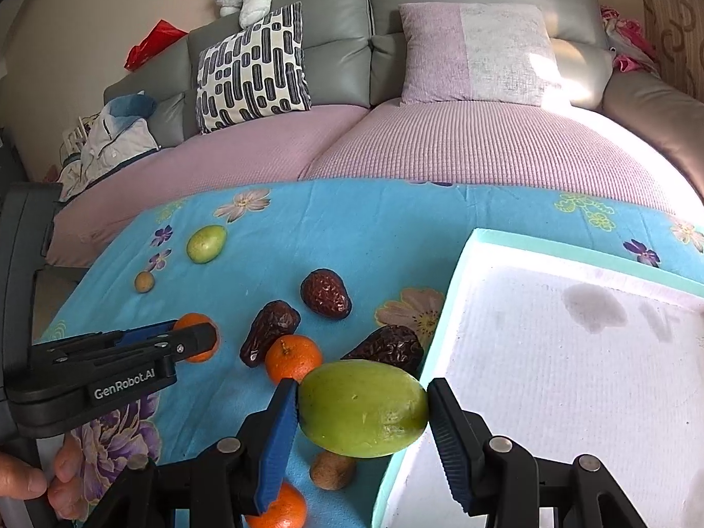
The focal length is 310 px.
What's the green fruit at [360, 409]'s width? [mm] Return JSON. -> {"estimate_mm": 46}
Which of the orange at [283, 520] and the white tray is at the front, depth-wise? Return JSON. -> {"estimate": "orange"}
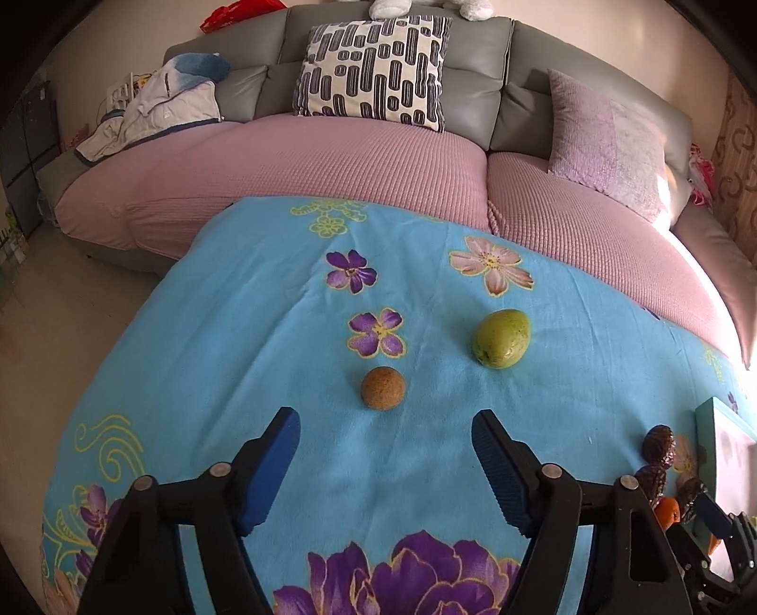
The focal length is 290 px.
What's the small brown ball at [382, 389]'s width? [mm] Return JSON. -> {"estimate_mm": 26}
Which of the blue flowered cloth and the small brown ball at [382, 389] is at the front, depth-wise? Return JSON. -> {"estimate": "small brown ball"}
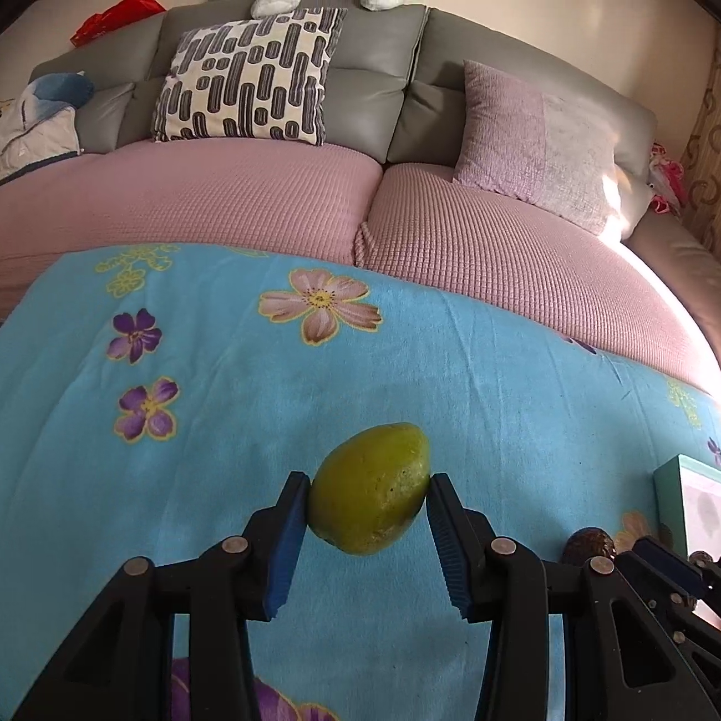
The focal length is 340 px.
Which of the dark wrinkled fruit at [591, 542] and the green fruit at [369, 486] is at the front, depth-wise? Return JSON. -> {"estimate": "green fruit"}
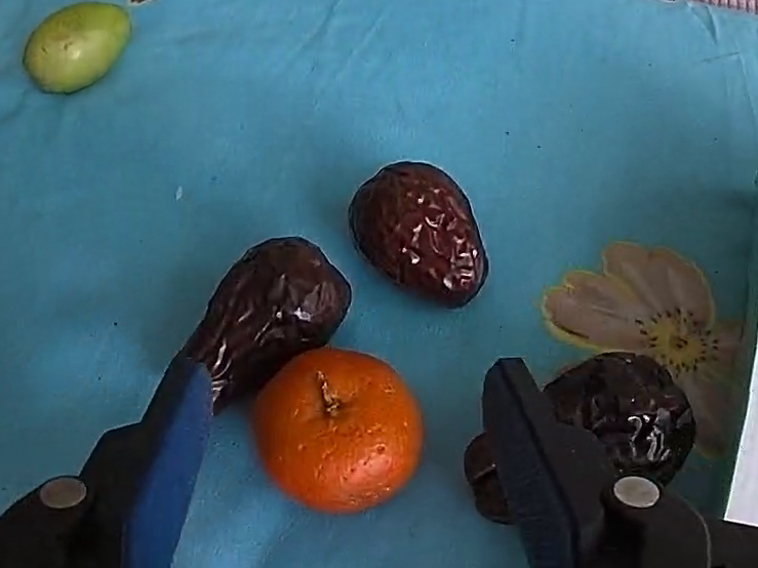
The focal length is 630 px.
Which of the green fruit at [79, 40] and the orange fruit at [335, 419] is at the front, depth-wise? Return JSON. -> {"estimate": "orange fruit"}
